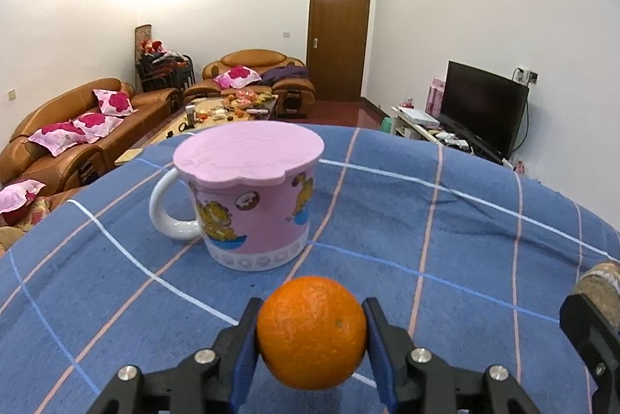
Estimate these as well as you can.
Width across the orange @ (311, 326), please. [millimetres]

Around 41 mm.

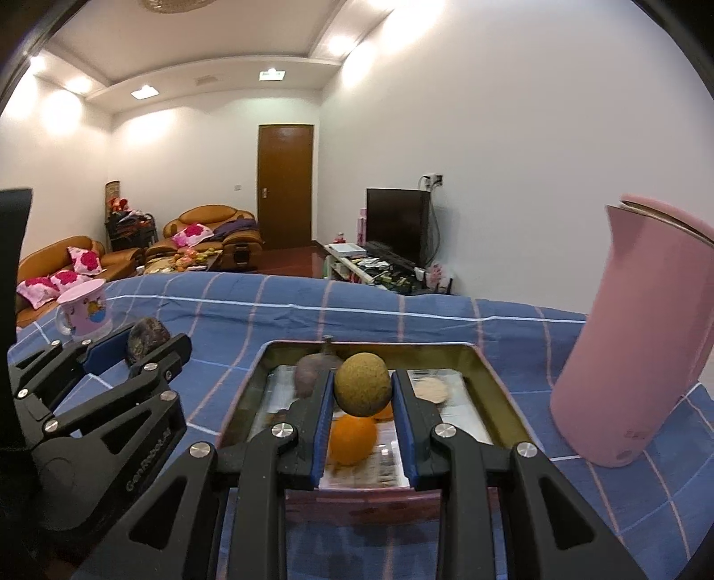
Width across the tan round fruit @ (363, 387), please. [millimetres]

Around 23 mm.

